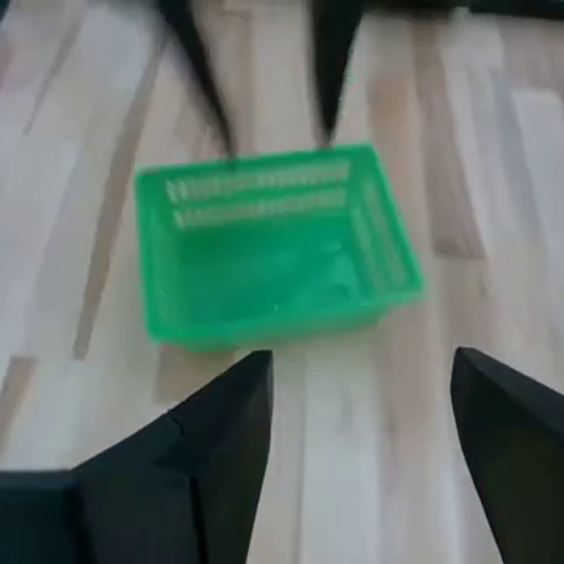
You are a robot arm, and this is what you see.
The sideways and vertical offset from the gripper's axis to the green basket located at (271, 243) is 0.040 m to the left and 0.044 m down.
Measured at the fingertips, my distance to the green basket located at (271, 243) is 0.259 m.
